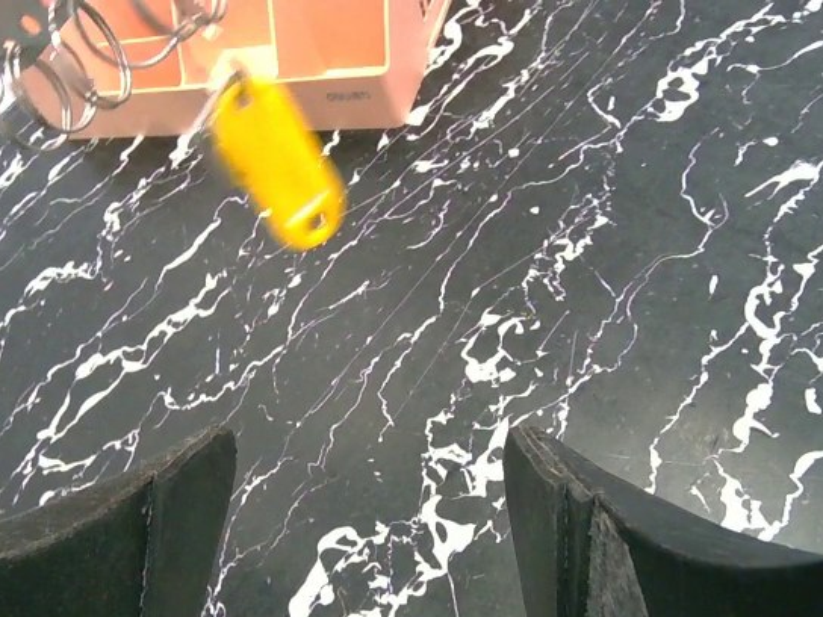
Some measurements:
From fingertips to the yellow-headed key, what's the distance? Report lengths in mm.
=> 73mm
